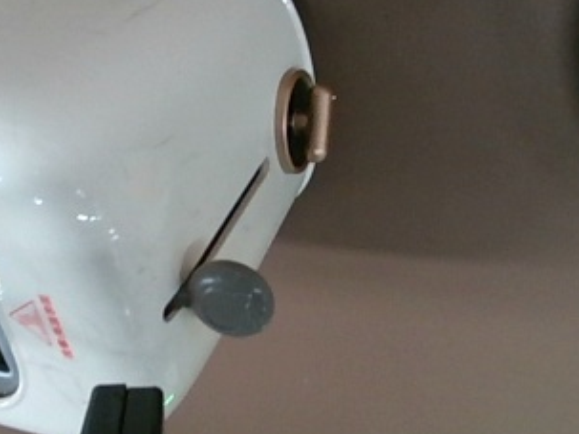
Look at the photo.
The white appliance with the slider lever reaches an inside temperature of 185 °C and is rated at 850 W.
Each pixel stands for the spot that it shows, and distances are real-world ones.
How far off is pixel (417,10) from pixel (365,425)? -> 10 inches
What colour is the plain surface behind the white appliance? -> brown
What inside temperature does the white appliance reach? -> 185 °C
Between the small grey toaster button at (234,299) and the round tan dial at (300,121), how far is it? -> 4 inches
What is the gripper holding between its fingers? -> nothing
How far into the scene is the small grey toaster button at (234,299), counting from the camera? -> 8 inches
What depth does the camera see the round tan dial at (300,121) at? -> 11 inches
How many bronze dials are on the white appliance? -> one
